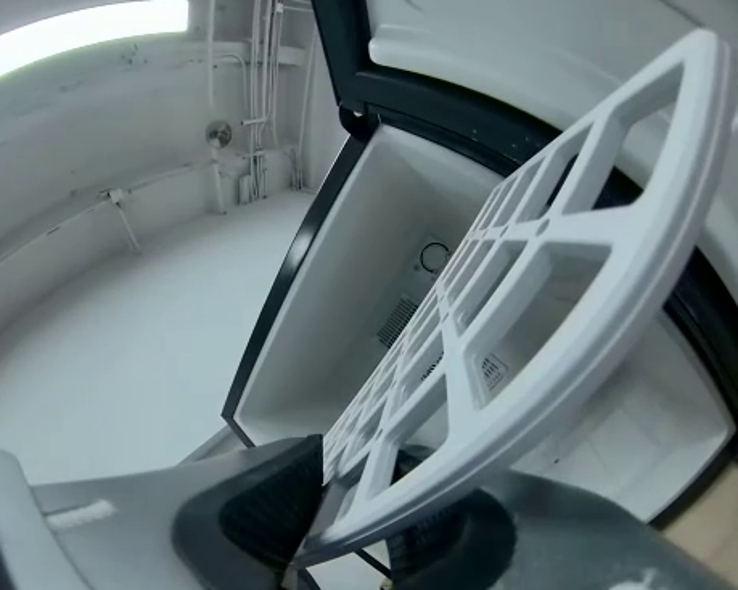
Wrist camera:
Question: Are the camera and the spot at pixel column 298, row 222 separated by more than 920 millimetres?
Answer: Yep.

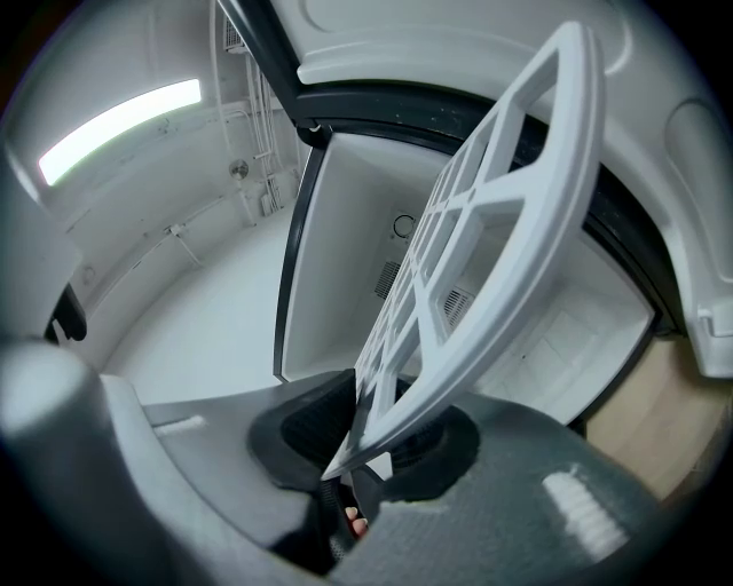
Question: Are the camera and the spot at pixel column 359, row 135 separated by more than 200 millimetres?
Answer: Nope.

